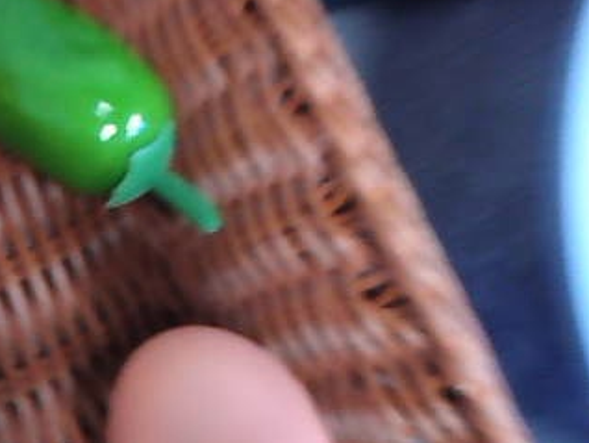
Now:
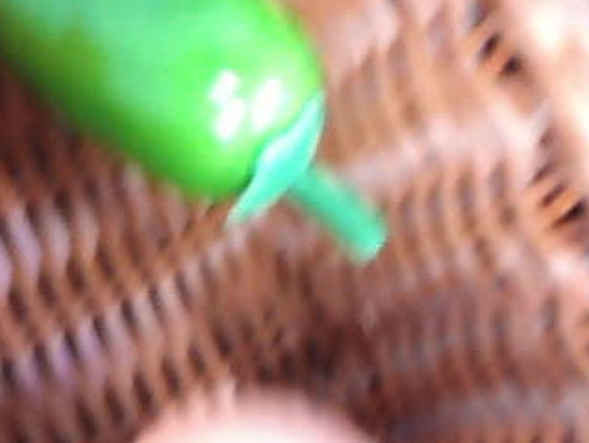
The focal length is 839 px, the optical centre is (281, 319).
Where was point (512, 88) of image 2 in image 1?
[302, 122]
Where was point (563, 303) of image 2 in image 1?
[344, 268]
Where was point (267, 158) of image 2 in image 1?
[136, 161]
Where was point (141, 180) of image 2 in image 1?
[34, 187]
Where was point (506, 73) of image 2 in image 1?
[298, 112]
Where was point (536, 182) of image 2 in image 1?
[321, 185]
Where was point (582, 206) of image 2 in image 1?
[351, 201]
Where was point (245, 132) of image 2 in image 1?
[120, 142]
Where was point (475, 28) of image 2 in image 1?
[276, 84]
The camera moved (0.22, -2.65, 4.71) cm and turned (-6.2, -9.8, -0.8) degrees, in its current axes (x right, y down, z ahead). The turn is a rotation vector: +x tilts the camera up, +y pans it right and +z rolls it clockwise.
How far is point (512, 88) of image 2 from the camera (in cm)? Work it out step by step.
Match in image 1: (302, 122)
Lens distortion: small
With the camera's turn undone = (302, 122) rotated by (6.2, 9.8, 0.8) degrees = (454, 19)
Disparity in y = 19 - 88 = -69 px
Pixels from centre = 19 - 319 = -300 px
Depth = (focal length * move down - pixels from centre * move ahead) / disparity = (839 * (-2.65) - (-300) * 4.71) / (-69) = (-2223.35 - (-1413)) / (-69) = -810.35 / (-69) = 11.7 cm
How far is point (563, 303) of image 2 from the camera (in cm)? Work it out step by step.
Match in image 1: (344, 268)
Lens distortion: small
With the camera's turn undone = (344, 268) rotated by (6.2, 9.8, 0.8) degrees = (495, 175)
Disparity in y = 175 - 303 = -128 px
Pixels from centre = 175 - 319 = -144 px
Depth = (focal length * move down - pixels from centre * move ahead) / disparity = (839 * (-2.65) - (-144) * 4.71) / (-128) = (-2223.35 - (-678.24)) / (-128) = -1545.11 / (-128) = 12.1 cm
